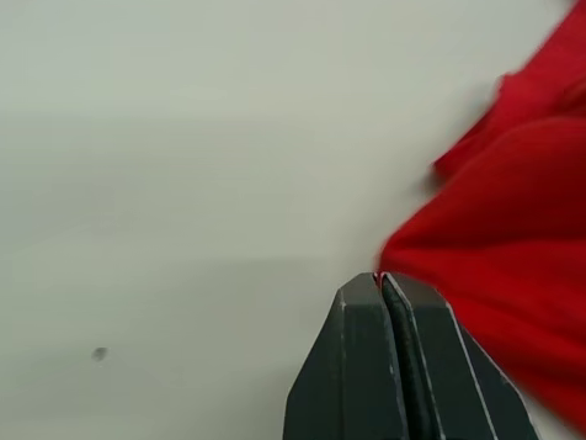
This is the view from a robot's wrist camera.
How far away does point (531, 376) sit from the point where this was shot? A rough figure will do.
About 11 centimetres
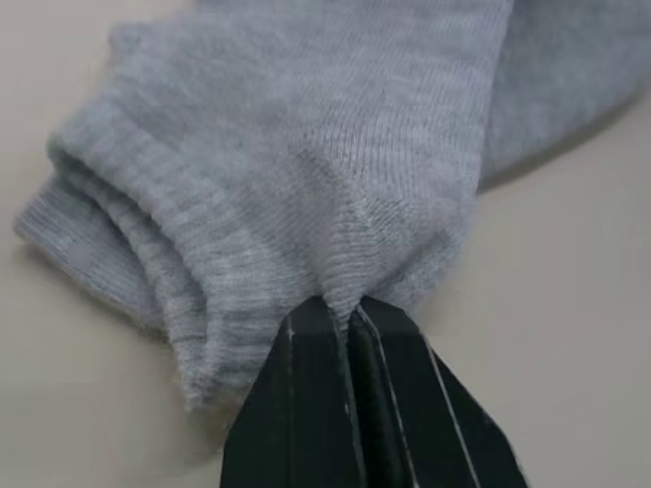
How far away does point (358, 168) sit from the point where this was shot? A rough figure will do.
About 10 centimetres
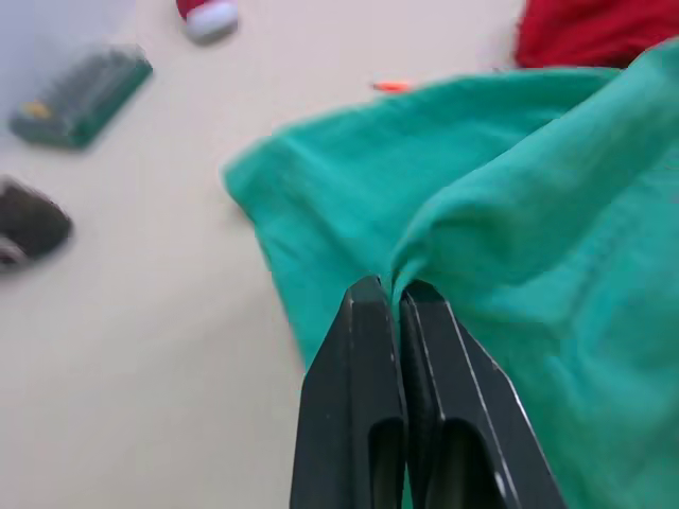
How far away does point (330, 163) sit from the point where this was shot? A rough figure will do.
About 28 centimetres
